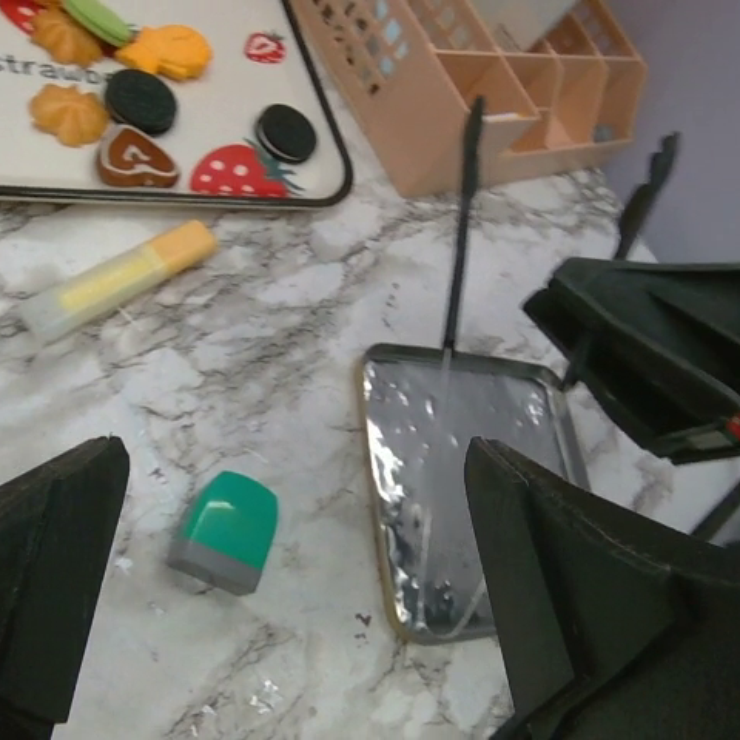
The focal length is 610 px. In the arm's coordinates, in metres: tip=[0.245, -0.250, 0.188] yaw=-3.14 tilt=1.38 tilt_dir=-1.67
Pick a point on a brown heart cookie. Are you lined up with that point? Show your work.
Brown heart cookie: at (133, 161)
Where the gripper would land if lowered vertically: (137, 568)
Gap right in the image: about -0.040 m
Gap up in the image: about 0.227 m
Image right, in the arm's axes = (cos(yaw), sin(yaw)) = (cos(-3.14), sin(-3.14)) = (-1.000, -0.002)
Image up, in the arm's axes = (-sin(yaw), cos(yaw)) = (0.002, -1.000)
Move = gap right * image right + gap up * image up = -0.040 * (-1.000, -0.002) + 0.227 * (0.002, -1.000) = (0.040, -0.227) m
Goal = tip + move = (0.245, -0.250) + (0.040, -0.227) = (0.285, -0.477) m
Distance to move = sqrt(0.040^2 + (-0.227)^2) = 0.230 m
Lined up (within 0.02 m)? 0.230 >= 0.02, so no
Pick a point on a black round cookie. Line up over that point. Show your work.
Black round cookie: at (139, 100)
Where the gripper would land if lowered vertically: (137, 568)
Gap right in the image: about -0.044 m
Gap up in the image: about 0.276 m
Image right, in the arm's axes = (cos(yaw), sin(yaw)) = (cos(-3.14), sin(-3.14)) = (-1.000, -0.002)
Image up, in the arm's axes = (-sin(yaw), cos(yaw)) = (0.002, -1.000)
Move = gap right * image right + gap up * image up = -0.044 * (-1.000, -0.002) + 0.276 * (0.002, -1.000) = (0.045, -0.276) m
Goal = tip + move = (0.245, -0.250) + (0.045, -0.276) = (0.290, -0.526) m
Distance to move = sqrt(0.045^2 + (-0.276)^2) = 0.280 m
Lined up before the move (within 0.02 m)? 0.280 >= 0.02, so no
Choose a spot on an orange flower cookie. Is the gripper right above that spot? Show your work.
Orange flower cookie: at (71, 114)
Where the gripper would land if lowered vertically: (137, 568)
Gap right in the image: about -0.079 m
Gap up in the image: about 0.245 m
Image right, in the arm's axes = (cos(yaw), sin(yaw)) = (cos(-3.14), sin(-3.14)) = (-1.000, -0.002)
Image up, in the arm's axes = (-sin(yaw), cos(yaw)) = (0.002, -1.000)
Move = gap right * image right + gap up * image up = -0.079 * (-1.000, -0.002) + 0.245 * (0.002, -1.000) = (0.079, -0.245) m
Goal = tip + move = (0.245, -0.250) + (0.079, -0.245) = (0.324, -0.495) m
Distance to move = sqrt(0.079^2 + (-0.245)^2) = 0.257 m
Lined up (within 0.02 m)? 0.257 >= 0.02, so no
